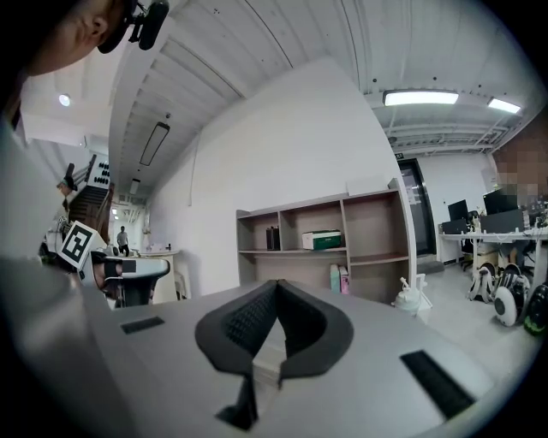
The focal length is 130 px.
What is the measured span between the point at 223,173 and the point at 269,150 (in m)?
0.531

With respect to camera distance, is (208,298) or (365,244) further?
(365,244)

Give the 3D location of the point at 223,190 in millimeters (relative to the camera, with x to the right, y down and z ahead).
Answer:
(-494, -252, 1122)

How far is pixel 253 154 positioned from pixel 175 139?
6.649 feet

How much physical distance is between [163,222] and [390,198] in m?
3.147

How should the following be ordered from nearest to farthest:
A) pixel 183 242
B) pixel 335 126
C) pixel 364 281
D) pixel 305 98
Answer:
pixel 364 281 < pixel 335 126 < pixel 305 98 < pixel 183 242

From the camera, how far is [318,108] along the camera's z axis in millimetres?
746

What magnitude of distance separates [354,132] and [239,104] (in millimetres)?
1416

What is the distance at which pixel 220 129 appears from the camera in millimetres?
1344

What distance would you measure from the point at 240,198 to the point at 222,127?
1.089 metres

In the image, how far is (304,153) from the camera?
768 millimetres

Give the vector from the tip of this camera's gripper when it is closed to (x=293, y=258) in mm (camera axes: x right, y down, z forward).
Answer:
(102, 187, 624)

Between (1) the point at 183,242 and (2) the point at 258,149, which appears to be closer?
(2) the point at 258,149

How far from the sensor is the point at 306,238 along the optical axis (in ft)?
1.776

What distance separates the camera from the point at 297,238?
73.4 centimetres

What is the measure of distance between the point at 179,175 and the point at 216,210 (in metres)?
1.420

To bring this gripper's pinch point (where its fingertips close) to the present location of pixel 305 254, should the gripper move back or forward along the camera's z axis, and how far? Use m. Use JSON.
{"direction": "forward", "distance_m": 0.591}

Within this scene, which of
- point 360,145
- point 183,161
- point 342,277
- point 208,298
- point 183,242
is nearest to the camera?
point 208,298

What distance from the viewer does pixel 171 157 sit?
7.125 feet

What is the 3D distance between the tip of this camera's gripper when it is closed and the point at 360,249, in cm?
62.8

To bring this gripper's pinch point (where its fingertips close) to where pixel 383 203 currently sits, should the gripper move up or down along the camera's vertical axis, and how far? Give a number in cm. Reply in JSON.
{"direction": "up", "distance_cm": 12.5}

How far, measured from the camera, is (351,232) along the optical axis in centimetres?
59.5

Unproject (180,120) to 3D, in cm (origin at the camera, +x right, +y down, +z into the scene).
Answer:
(-148.5, -150.2, 142.3)

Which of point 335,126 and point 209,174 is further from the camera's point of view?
point 209,174

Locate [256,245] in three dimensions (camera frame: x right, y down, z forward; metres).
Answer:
(-0.141, 0.194, 0.870)

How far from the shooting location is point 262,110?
102.0cm

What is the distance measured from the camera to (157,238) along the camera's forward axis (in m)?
2.221
